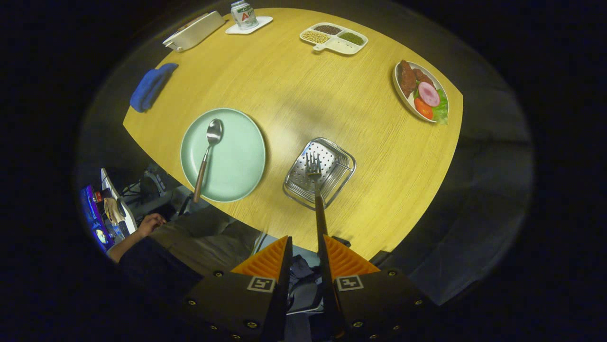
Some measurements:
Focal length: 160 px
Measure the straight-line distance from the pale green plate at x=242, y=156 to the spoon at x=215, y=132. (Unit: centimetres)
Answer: I get 8.8 centimetres.
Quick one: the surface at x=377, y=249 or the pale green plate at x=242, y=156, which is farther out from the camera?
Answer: The surface at x=377, y=249, by depth.
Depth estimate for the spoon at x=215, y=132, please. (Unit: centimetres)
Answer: It's about 27.1 centimetres away.
